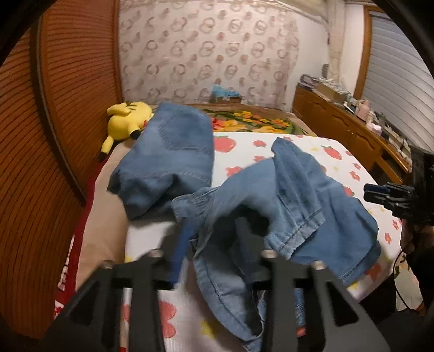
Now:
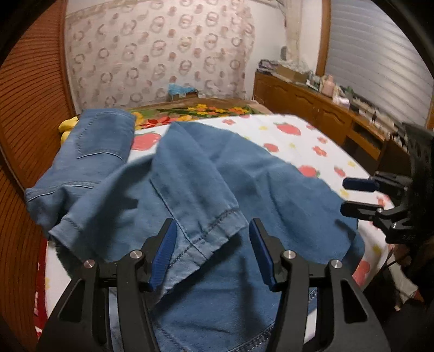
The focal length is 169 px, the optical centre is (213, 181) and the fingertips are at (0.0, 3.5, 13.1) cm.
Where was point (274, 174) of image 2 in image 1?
[333, 191]
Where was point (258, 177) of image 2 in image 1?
[324, 192]
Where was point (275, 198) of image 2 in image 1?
[333, 207]
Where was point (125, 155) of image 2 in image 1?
[212, 154]
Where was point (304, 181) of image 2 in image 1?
[348, 197]
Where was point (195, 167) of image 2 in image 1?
[301, 178]
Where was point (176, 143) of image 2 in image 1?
[288, 158]
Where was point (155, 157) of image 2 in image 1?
[274, 167]
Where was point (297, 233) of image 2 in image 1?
[345, 231]
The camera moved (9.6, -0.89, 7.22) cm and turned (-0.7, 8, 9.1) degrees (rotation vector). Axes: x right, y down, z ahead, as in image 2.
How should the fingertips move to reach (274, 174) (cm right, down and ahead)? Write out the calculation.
Same point in image 1: (333, 191)
Lens distortion: too large to triangulate
Depth ≈ 18.0 cm
Right of the camera ≈ 6.9 cm
Down from the camera ≈ -0.8 cm
From the fingertips = (right, down, depth) − fingertips = (6.9, -0.8, 18.0) − (0.0, 3.5, 13.1) = (6.9, -4.3, 4.9) cm
Between the fingers? no
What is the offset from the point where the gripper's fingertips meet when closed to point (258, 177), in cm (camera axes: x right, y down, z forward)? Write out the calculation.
Same point in image 1: (324, 192)
Lens distortion: too large to triangulate
Depth ≈ 17.4 cm
Right of the camera ≈ 4.8 cm
Down from the camera ≈ -0.4 cm
From the fingertips = (right, down, depth) − fingertips = (4.8, -0.4, 17.4) − (0.0, 3.5, 13.1) = (4.8, -3.9, 4.3) cm
Between the fingers? no
